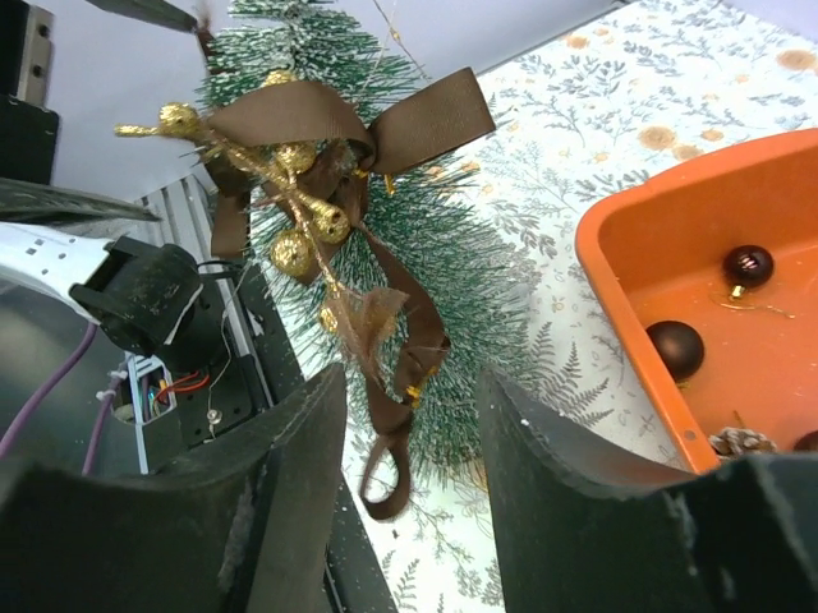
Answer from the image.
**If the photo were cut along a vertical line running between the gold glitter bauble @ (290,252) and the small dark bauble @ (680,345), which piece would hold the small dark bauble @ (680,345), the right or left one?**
Right

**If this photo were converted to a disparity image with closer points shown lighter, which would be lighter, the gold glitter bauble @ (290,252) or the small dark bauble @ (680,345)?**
The gold glitter bauble

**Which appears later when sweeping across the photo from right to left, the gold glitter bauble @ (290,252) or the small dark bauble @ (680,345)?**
The gold glitter bauble

